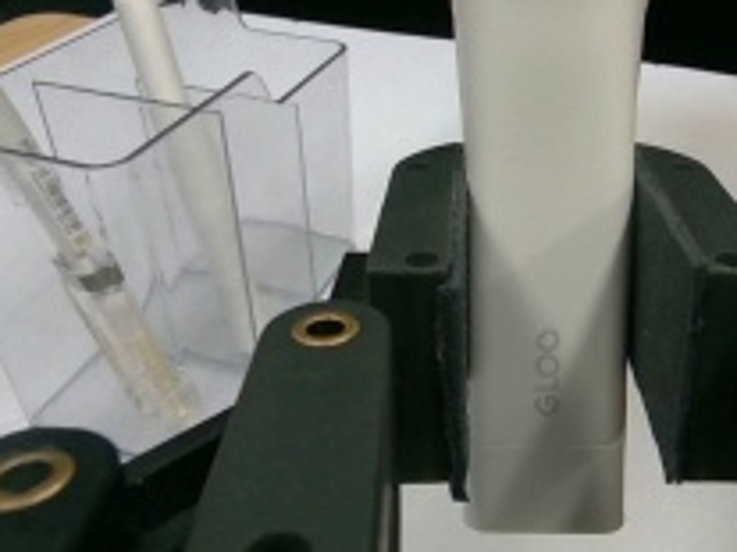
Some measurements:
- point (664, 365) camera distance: 0.083 metres
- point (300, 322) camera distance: 0.077 metres
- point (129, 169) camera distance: 0.183 metres
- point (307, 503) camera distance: 0.055 metres
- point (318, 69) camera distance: 0.259 metres
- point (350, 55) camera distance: 0.502 metres
